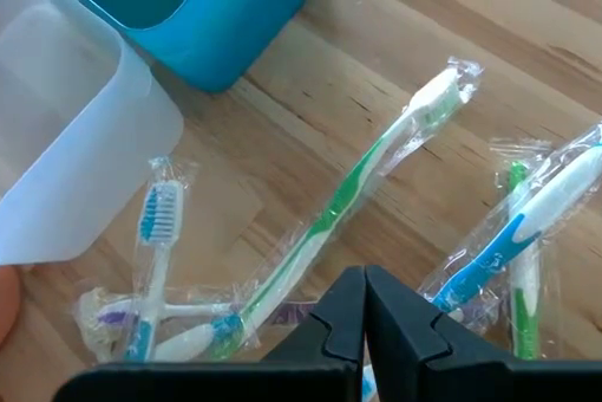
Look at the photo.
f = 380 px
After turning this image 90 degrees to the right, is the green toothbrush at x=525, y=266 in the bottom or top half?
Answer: bottom
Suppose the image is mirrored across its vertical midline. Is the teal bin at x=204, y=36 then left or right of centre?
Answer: right
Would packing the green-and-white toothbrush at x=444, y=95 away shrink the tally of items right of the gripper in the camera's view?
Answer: yes
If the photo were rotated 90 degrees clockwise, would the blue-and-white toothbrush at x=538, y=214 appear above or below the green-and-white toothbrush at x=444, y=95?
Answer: below
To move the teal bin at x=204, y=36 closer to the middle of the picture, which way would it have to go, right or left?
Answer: right
